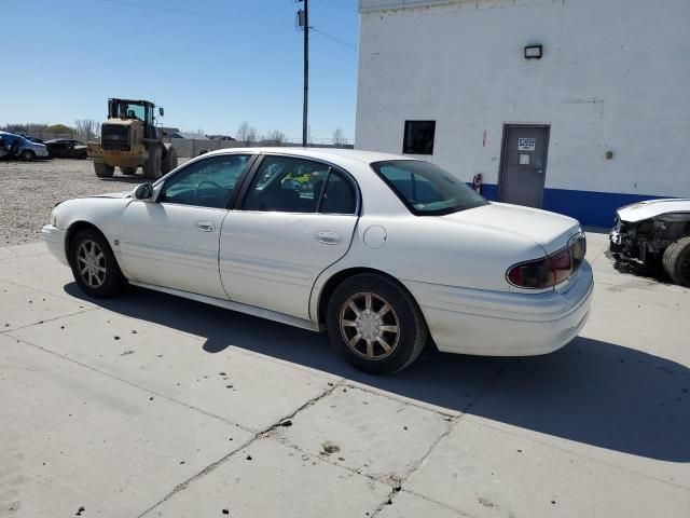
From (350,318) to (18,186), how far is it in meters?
15.3

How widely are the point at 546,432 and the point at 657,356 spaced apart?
5.93 feet

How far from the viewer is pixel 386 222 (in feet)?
11.7

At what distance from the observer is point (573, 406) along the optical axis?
3453 mm

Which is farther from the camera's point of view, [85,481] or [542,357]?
[542,357]

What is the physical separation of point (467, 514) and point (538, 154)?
420 inches

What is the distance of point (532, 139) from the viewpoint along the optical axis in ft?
39.0

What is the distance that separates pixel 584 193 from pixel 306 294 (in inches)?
366

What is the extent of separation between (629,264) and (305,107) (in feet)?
67.9

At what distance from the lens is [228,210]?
424cm

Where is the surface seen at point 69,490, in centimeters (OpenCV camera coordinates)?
(-125, 105, 248)

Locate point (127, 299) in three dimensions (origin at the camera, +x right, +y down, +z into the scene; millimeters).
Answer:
(-2060, 383, 5195)

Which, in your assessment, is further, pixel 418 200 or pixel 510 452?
pixel 418 200

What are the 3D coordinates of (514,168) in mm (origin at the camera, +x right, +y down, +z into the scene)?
(3787, -2008, 12219)

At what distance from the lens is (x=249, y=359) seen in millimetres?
3959

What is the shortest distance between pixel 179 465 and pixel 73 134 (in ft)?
225

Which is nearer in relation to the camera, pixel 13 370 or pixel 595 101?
pixel 13 370

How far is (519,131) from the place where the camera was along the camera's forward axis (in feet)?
39.4

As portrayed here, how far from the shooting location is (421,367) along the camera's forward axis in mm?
3945

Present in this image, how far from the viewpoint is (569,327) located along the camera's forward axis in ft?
11.2

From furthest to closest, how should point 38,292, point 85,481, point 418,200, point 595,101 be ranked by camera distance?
1. point 595,101
2. point 38,292
3. point 418,200
4. point 85,481

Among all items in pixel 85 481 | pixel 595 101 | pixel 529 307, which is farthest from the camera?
pixel 595 101

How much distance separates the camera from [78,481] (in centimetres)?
254
